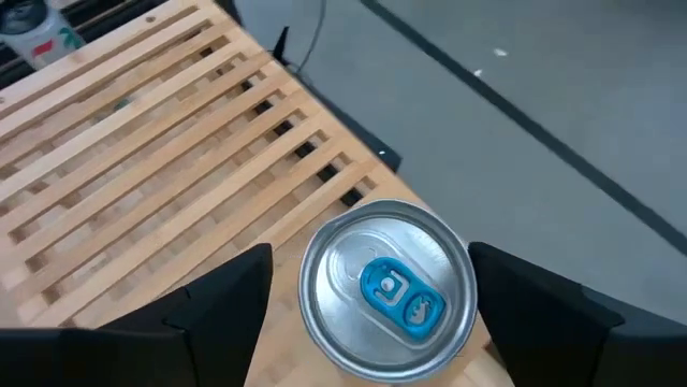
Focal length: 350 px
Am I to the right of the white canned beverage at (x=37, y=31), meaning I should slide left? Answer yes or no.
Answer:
yes
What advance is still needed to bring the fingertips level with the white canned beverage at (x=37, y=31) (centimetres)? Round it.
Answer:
28 centimetres.
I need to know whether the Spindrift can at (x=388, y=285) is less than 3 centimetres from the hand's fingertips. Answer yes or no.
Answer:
yes
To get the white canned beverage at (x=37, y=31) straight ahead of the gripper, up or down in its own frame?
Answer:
Up.
